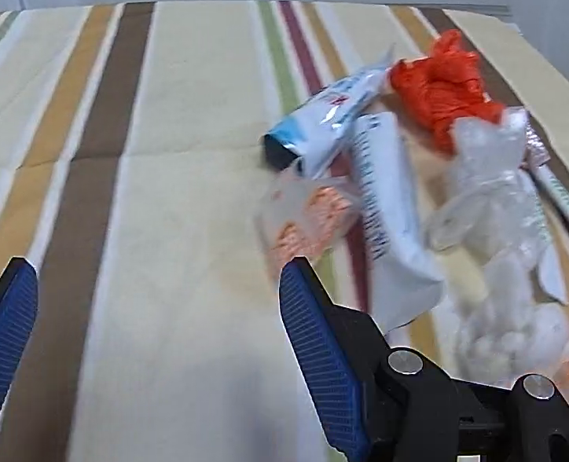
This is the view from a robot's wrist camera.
(1) distance from camera to the spot at [398, 93]? Measure in mm. Roughly is fine. Leave out the unit.
Solution: 295
(2) which is deeper the spot at [111, 71] or the spot at [12, 434]
Solution: spot at [111, 71]
(3) Please tell me the depth of the spot at [334, 330] as seen from the camera. Measure in mm. Roughly is fine. Leave out the unit.
Solution: 96
(4) Give me the depth of the spot at [322, 93]. Measure in mm. Roughly is fine. Leave out the unit.
Solution: 274
(5) Let me know the depth of the spot at [314, 431]. Measure in mm. Roughly is fine. Leave out the unit.
Solution: 178
(6) How much is the distance from the spot at [314, 431] to the spot at [322, 93]? Measure in mm. Roughly is fine. Leave out the unit.
Solution: 184
(7) What's the distance to the spot at [31, 152] from the camera position? Measure in mm. Roughly is fine. Leave out the unit.
Solution: 259
